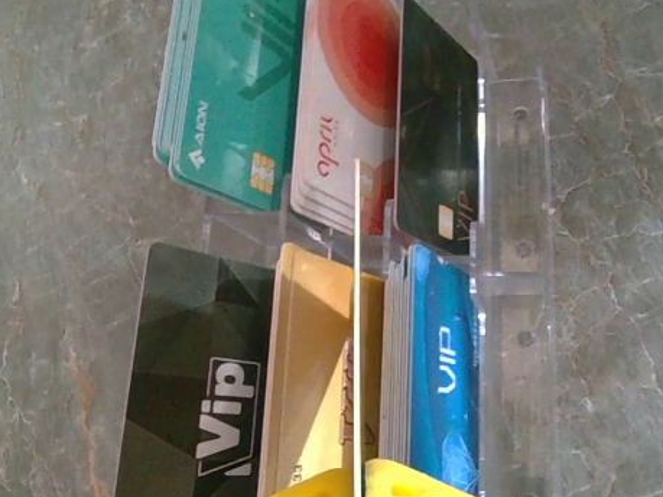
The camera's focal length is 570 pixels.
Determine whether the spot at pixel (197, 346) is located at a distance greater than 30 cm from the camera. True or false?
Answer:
false
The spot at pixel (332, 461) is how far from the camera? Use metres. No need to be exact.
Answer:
0.15 m
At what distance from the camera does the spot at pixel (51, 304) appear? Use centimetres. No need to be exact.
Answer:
28 cm
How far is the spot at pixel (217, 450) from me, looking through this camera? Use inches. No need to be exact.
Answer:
6 in
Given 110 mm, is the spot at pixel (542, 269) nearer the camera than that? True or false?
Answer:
false
